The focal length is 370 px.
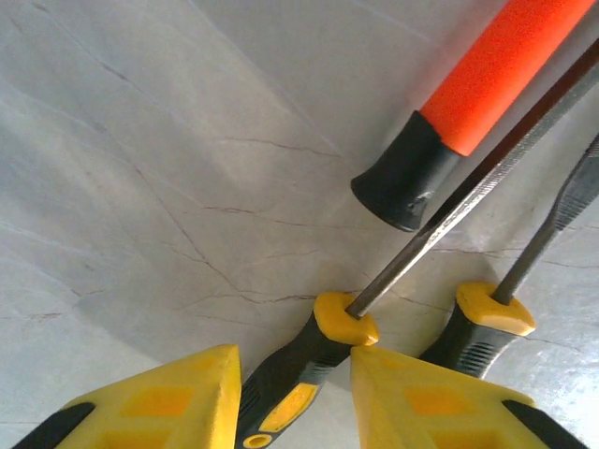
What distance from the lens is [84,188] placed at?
8.3 centimetres

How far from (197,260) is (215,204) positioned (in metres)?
0.017

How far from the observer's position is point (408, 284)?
9.1 centimetres

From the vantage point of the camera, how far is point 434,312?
0.311 ft

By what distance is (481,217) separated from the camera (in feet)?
0.264

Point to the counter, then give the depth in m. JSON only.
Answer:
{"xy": [141, 140], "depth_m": 0.076}

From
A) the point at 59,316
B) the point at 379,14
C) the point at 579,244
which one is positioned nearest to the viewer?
the point at 379,14

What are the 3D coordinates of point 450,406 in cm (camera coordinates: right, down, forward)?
(2.7, 3.2, 6.4)

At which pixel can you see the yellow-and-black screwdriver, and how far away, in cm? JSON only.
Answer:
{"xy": [281, 398], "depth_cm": 9.0}

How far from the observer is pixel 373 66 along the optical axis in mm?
67

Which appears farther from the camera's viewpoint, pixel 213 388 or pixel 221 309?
pixel 221 309

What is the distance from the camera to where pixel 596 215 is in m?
0.079

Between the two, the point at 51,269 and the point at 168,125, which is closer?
the point at 168,125

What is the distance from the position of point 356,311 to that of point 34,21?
0.088 meters

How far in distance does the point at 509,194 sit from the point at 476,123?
25 mm

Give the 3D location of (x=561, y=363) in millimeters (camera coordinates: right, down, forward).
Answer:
(75, 39, 102)

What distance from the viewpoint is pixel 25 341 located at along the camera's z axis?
0.110 m

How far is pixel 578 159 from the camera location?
73mm
